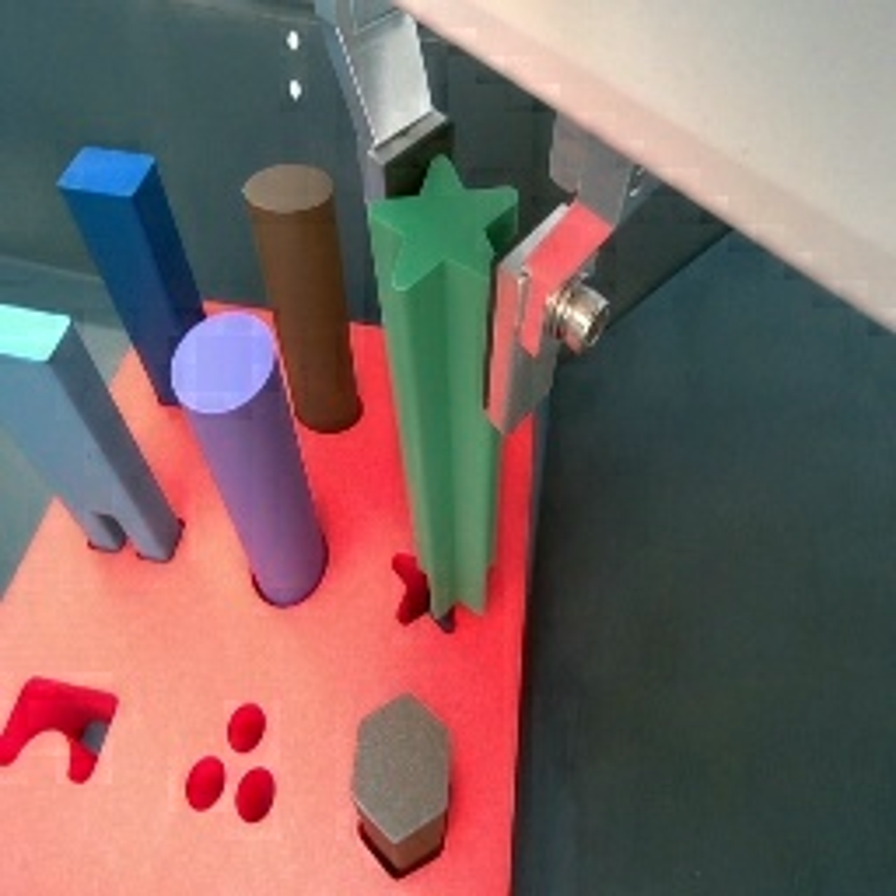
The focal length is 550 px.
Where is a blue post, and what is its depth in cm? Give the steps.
Pixel: (120, 208)
Opposite edges: (109, 285), (185, 250)
Apparent size = √((185 - 109)² + (285 - 250)²) = 84 px
True size ≈ 3.4 cm
Depth = focal length · true size / apparent size = 550 · 3.4 / 84 = 22.3 cm
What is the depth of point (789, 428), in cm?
21.9
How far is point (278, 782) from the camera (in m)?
0.208
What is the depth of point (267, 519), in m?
0.198
